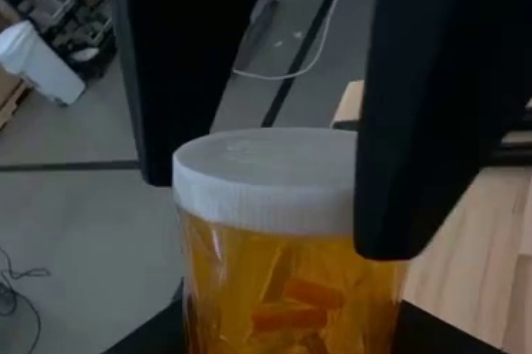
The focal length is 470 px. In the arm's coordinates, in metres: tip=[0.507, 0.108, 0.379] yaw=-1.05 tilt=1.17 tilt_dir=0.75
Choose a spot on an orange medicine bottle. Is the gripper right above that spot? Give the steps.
Orange medicine bottle: pixel (286, 351)
Going straight down, the gripper lands at: (295, 321)
Gap right in the image ≈ 0.007 m
Gap up in the image ≈ -0.021 m
Image right, in the arm's axes = (cos(yaw), sin(yaw)) = (cos(-1.05), sin(-1.05)) = (0.498, -0.867)
Image up, in the arm's axes = (-sin(yaw), cos(yaw)) = (0.867, 0.498)
Move = gap right × image right + gap up × image up = 0.007 × (0.498, -0.867) + (-0.021) × (0.867, 0.498) = (-0.015, -0.017) m
New position = tip + move = (0.507, 0.108) + (-0.015, -0.017) = (0.492, 0.091) m
Distance to move = √((-0.015)² + (-0.017)²) = 0.023 m
Lined up (within 0.02 m)? 0.023 ≥ 0.02, so no
